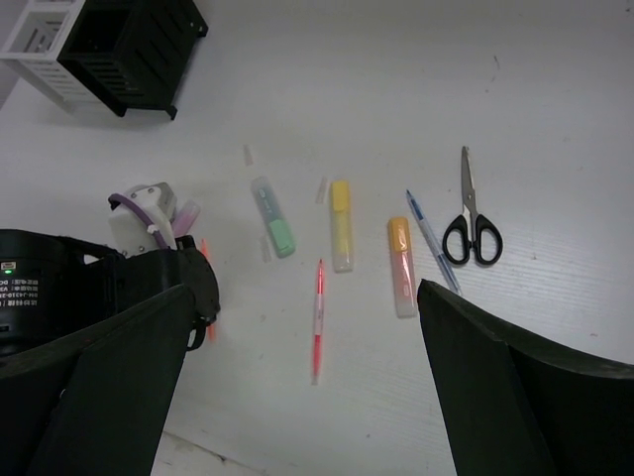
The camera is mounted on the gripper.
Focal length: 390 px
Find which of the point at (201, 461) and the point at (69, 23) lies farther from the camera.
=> The point at (69, 23).
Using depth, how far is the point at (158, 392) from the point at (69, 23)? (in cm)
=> Approximately 63.0 centimetres.
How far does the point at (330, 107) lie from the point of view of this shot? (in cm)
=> Approximately 55.9 centimetres.
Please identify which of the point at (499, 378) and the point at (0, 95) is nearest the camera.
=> The point at (499, 378).
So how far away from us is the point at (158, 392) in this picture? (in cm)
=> Approximately 11.6 centimetres.
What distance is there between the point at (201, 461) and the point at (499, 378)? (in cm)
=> Approximately 45.4 centimetres.
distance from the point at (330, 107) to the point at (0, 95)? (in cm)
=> Approximately 65.2 centimetres.
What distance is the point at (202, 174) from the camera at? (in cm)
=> Approximately 57.0 centimetres.
